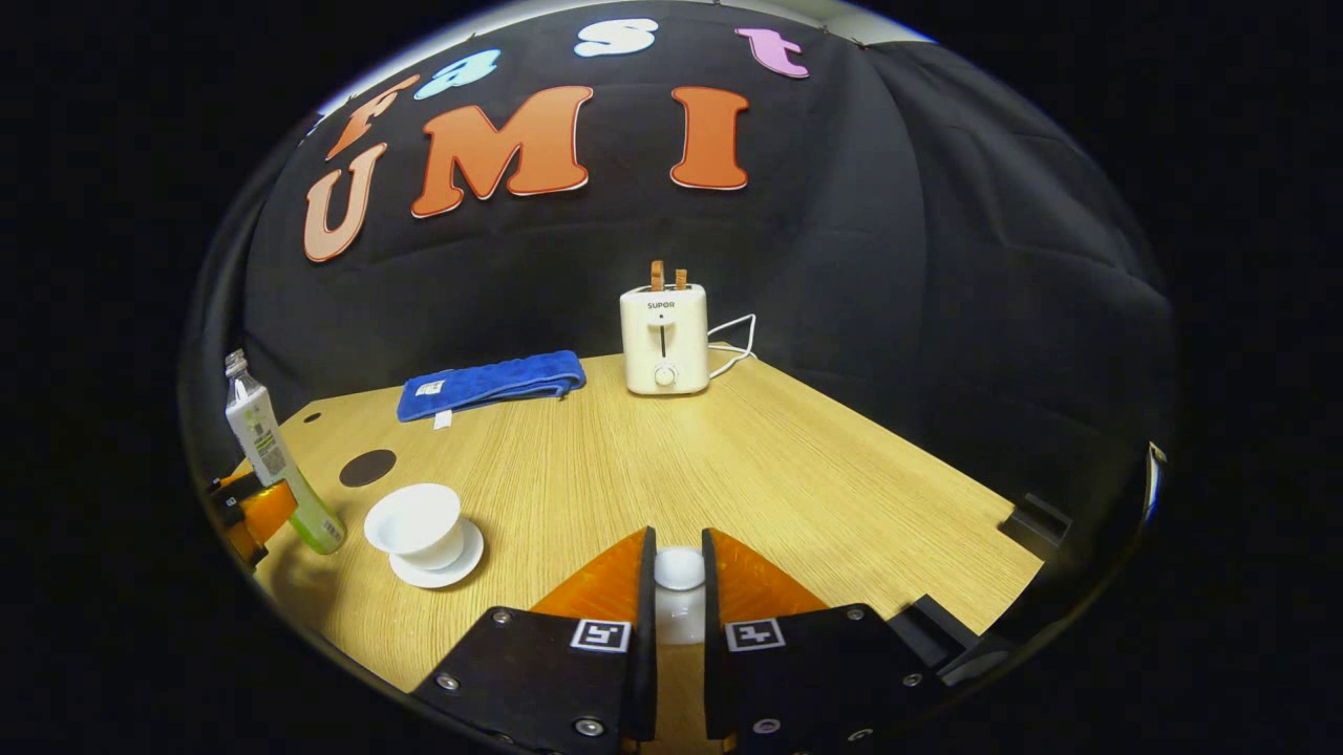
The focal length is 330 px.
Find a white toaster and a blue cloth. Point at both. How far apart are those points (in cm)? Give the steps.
White toaster: at (664, 318), depth ≈ 45.4 cm
Blue cloth: at (548, 373), depth ≈ 54.5 cm
Difference across the image ≈ 21.8 cm
Depth difference = 54.5 − 45.4 = 9.1 cm
Total distance = √(difference across the image² + depth difference²) = √(21.8² + 9.1²) = 23.6 cm
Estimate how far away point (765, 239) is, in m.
0.684
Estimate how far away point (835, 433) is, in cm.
36.2
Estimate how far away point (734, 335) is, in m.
0.788
